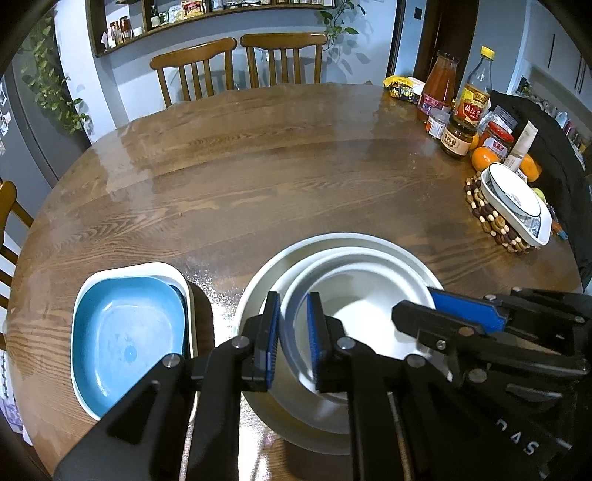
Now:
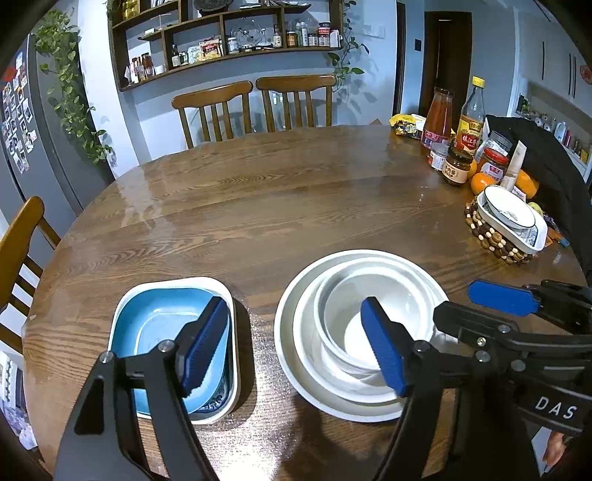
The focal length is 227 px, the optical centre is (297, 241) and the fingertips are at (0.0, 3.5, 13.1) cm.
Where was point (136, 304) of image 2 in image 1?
[93, 295]
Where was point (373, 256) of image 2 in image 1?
[357, 245]
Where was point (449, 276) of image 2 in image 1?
[446, 263]
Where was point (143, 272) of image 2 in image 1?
[104, 254]
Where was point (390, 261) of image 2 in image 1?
[377, 252]
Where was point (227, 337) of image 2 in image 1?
[183, 334]
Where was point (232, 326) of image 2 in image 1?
[188, 320]
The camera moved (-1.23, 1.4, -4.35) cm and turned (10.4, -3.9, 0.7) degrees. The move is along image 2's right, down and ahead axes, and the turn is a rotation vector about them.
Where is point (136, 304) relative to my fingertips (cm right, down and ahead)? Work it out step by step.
Same point in image 1: (93, 295)
Lens distortion: too large to triangulate
Depth by eye: about 19.0 cm
Right of the camera: about -17.1 cm
Down from the camera: about 6.6 cm
Offset = (right, down, depth) - fingertips = (-17.1, 6.6, 19.0) - (0.0, 3.5, 13.1) = (-17.1, 3.1, 5.9) cm
Between the fingers? no
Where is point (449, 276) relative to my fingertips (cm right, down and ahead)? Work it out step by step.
Same point in image 1: (446, 263)
Lens distortion: too large to triangulate
Depth by eye: about 23.5 cm
Right of the camera: about 19.0 cm
Down from the camera: about 4.3 cm
Offset = (right, down, depth) - fingertips = (19.0, 4.3, 23.5) - (0.0, 3.5, 13.1) = (19.0, 0.8, 10.4) cm
Between the fingers? no
